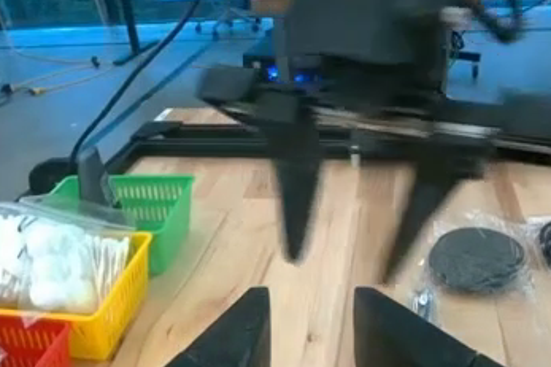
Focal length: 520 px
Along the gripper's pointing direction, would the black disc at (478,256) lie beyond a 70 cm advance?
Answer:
No
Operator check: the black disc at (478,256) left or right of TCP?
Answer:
right
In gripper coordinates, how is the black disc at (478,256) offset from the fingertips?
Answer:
Right by 17.6 cm; down by 13.5 cm; forward by 32.9 cm
